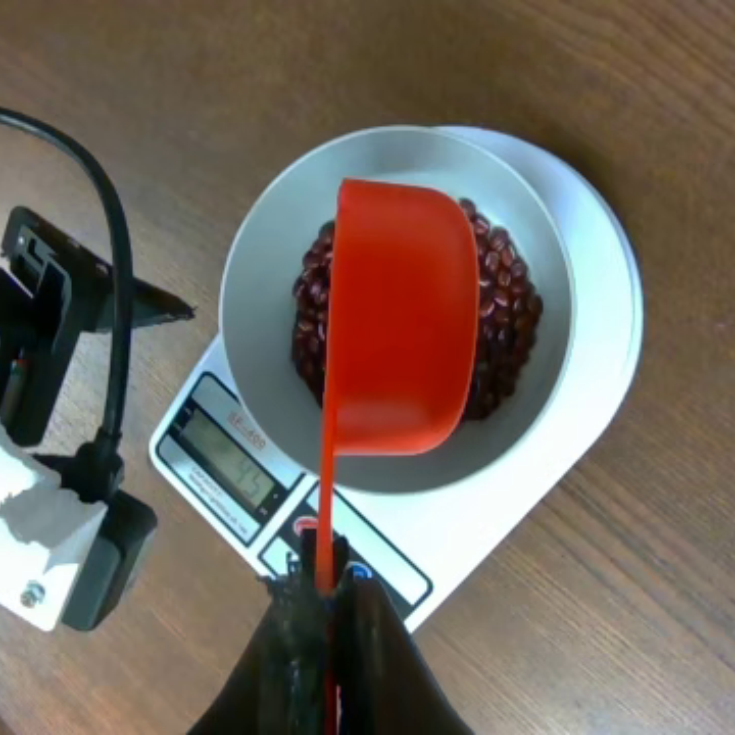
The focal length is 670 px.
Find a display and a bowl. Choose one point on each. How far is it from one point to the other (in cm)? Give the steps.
Display: at (223, 456), depth ≈ 31.5 cm
Bowl: at (401, 154), depth ≈ 22.0 cm
Difference across the image ≈ 13.6 cm
Depth difference = 31.5 - 22.0 = 9.5 cm
Distance = sqrt(difference across the image^2 + depth difference^2) = sqrt(13.6^2 + 9.5^2) = 16.6 cm
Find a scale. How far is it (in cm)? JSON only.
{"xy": [419, 533], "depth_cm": 27.9}
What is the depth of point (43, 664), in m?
0.379
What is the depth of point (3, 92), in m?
0.375
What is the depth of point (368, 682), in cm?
6.3
